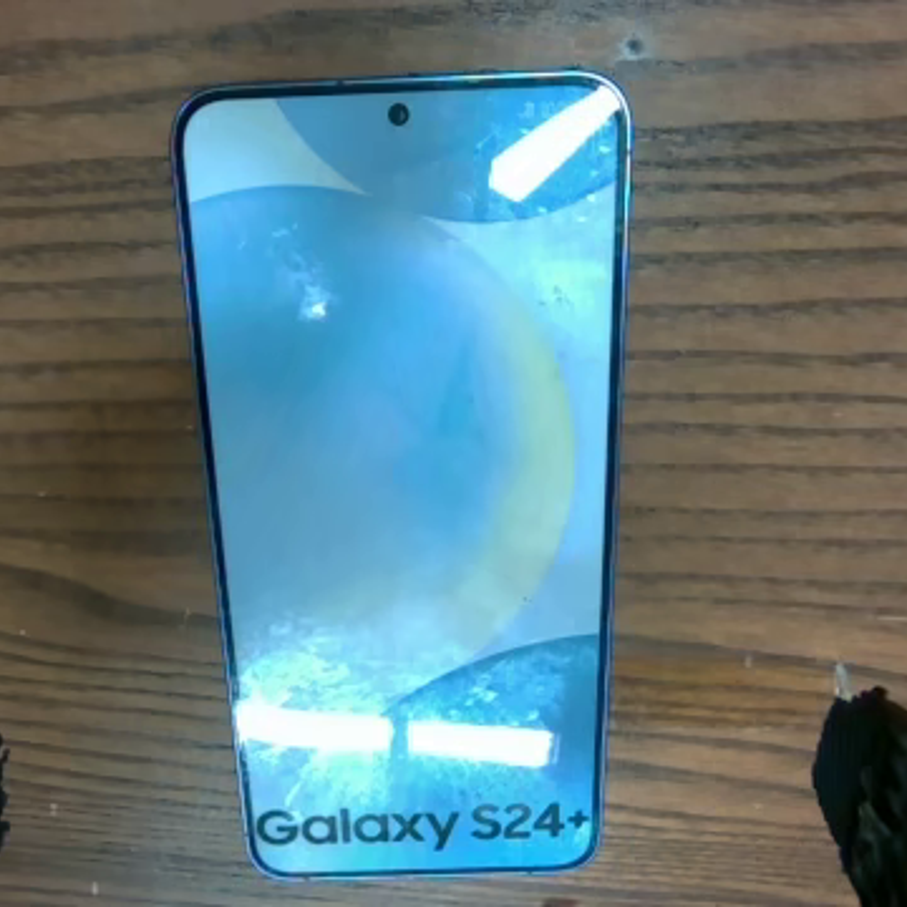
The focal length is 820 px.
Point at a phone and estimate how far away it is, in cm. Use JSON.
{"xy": [406, 202], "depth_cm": 13.6}
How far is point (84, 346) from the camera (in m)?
0.151
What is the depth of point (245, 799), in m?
0.170
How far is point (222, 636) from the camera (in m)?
0.168
